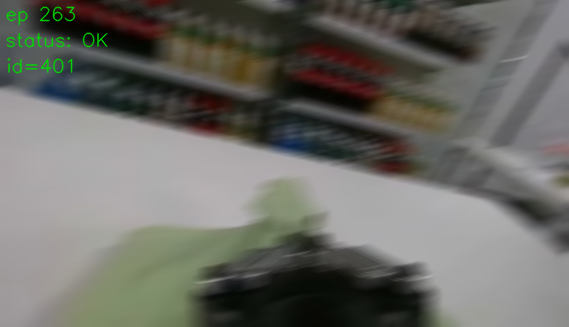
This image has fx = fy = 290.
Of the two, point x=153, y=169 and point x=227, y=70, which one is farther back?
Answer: point x=227, y=70
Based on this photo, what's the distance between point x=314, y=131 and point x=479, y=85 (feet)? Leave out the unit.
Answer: 2.7
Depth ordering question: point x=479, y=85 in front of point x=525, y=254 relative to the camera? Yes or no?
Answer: no
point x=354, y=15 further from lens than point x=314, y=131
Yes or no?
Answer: no
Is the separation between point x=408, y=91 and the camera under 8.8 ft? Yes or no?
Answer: yes
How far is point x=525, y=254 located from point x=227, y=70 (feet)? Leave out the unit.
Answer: 3.7
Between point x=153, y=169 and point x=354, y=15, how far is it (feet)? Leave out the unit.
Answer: 3.7
